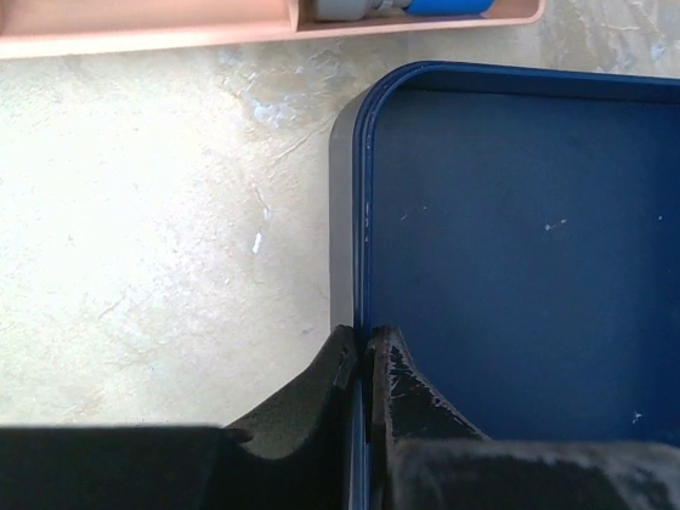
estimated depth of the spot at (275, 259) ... 0.236m
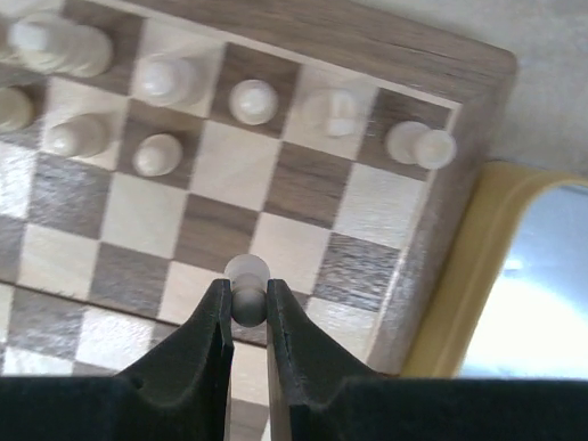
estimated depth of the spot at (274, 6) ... 0.186m
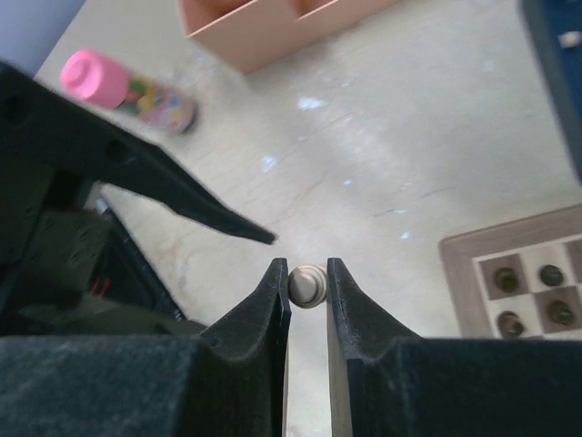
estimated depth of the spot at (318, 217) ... 0.374m
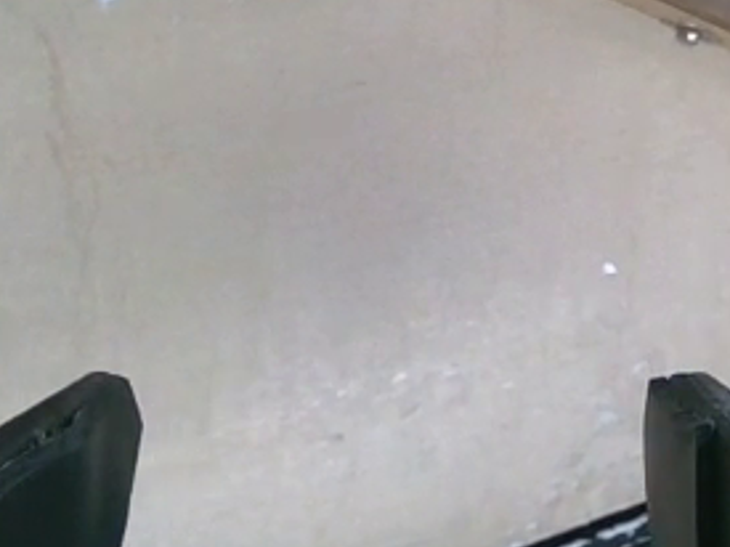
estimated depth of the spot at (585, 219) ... 0.435m
